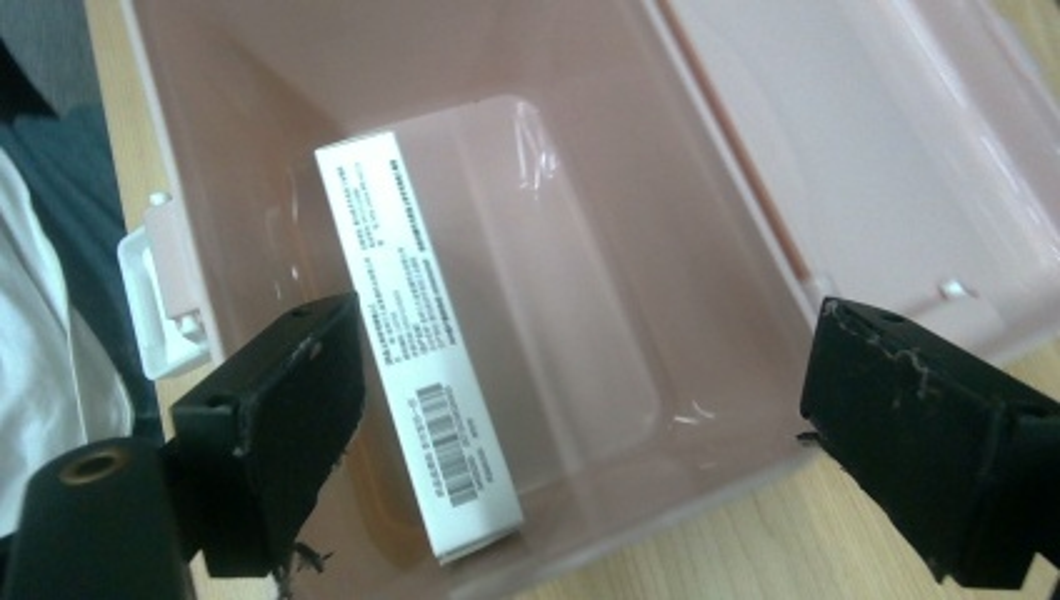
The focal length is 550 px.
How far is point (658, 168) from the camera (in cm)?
20.9
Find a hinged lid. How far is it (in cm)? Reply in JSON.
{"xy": [873, 138], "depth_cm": 21.0}
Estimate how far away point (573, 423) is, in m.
0.27
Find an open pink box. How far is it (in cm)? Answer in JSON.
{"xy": [751, 213], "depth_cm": 16.3}
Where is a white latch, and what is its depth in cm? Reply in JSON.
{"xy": [148, 316], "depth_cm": 16.1}
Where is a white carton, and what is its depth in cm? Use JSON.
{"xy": [418, 376], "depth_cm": 17.1}
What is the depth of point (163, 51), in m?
0.16
